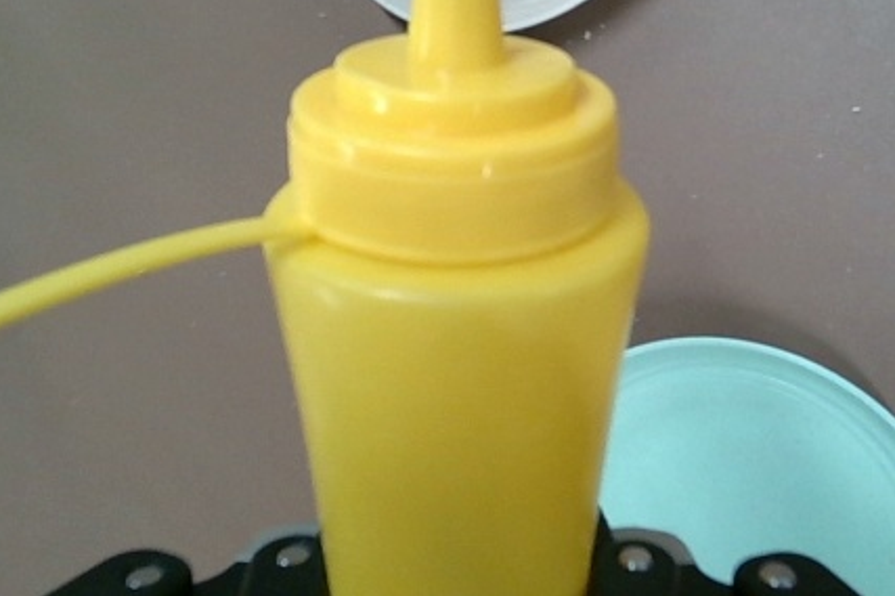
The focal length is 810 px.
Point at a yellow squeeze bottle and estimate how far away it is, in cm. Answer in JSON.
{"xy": [455, 294], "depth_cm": 8.0}
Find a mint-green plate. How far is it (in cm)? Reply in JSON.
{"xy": [749, 452], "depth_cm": 34.5}
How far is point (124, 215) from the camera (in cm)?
49.5
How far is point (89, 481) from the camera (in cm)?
50.8
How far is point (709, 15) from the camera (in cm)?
35.7
